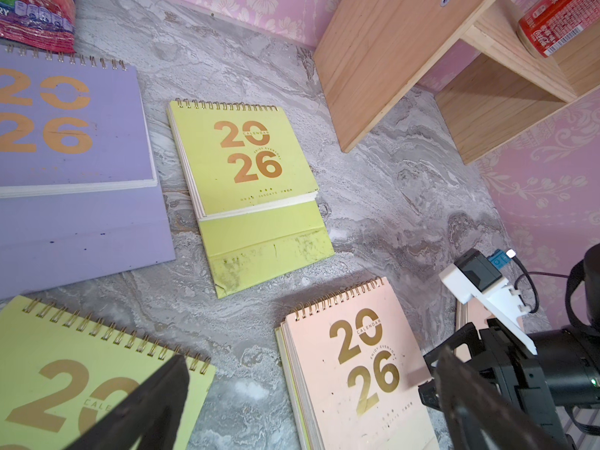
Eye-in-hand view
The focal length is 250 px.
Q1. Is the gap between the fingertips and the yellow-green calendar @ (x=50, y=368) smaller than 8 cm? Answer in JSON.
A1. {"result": false}

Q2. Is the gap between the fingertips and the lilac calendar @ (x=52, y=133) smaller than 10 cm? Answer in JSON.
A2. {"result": false}

